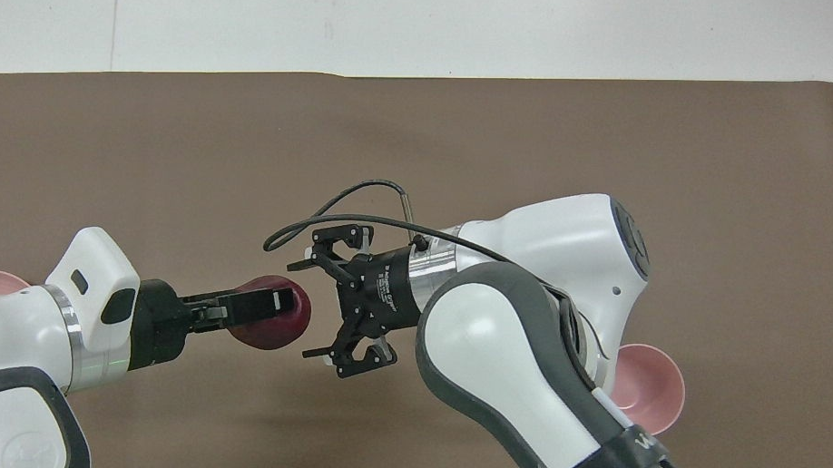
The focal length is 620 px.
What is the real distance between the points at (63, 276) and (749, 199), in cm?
90.8
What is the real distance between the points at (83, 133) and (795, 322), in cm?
106.6
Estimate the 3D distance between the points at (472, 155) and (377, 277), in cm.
42.4
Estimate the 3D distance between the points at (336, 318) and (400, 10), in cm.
49.1
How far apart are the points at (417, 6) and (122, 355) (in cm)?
74.4
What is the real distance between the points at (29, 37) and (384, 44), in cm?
53.6
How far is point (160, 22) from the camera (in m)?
0.940
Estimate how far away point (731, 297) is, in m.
0.890
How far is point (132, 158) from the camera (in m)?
0.904
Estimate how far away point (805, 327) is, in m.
0.885
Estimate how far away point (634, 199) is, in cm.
90.4
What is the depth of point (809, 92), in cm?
92.7
